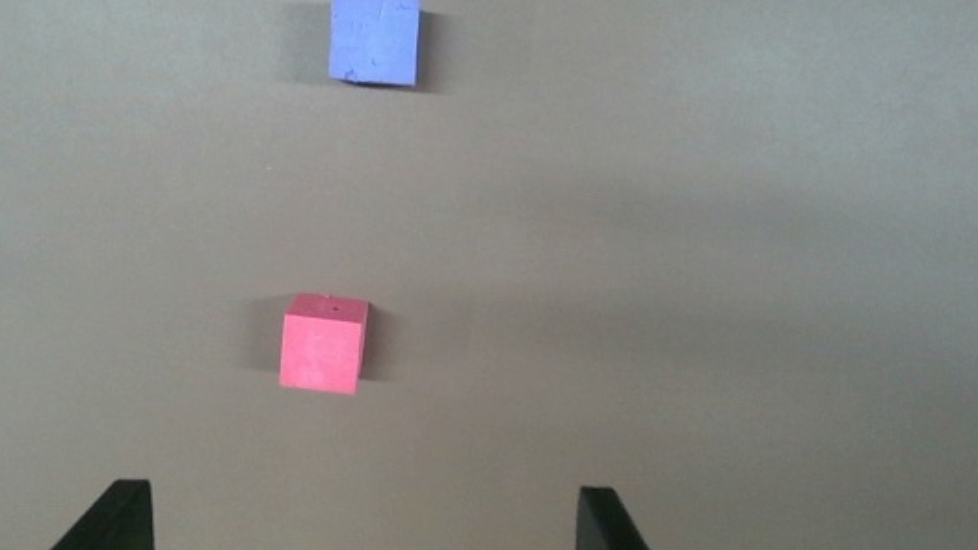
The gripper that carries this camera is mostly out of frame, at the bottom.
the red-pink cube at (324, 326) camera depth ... 55 centimeters
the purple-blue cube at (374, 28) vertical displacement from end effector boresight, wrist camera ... 19 centimeters up
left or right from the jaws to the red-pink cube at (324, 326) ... left
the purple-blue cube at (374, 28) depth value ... 51 centimeters
